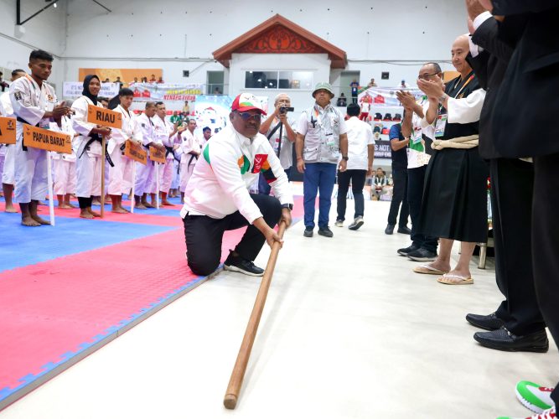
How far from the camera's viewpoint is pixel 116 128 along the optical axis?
5.24m

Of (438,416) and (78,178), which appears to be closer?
(438,416)

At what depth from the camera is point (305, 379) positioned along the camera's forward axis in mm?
1388

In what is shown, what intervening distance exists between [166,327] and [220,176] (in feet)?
3.07

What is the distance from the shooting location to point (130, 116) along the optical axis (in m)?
5.60

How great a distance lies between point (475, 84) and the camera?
243 cm

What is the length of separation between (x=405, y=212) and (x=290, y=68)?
1236 cm

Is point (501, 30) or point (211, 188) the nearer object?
point (501, 30)

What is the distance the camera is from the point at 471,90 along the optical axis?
8.04 feet

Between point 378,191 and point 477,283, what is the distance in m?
9.17

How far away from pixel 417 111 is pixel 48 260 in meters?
2.59

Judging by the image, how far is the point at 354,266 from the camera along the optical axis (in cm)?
325

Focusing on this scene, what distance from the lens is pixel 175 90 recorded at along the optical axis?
1772 centimetres

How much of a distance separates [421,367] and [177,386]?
840 mm

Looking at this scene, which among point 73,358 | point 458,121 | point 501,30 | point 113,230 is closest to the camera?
point 501,30

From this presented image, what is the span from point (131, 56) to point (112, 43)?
1.16 meters

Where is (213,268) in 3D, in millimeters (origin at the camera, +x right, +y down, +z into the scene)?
(-412, 367, 2658)

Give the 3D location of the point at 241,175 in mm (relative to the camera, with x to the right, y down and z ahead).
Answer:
(-240, -215, 2719)

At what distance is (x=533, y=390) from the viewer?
128 centimetres

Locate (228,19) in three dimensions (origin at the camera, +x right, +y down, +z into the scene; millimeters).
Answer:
(-2189, -8111, 18313)

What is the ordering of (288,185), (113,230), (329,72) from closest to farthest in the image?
1. (288,185)
2. (113,230)
3. (329,72)

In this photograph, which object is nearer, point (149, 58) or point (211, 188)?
point (211, 188)

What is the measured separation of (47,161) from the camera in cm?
411
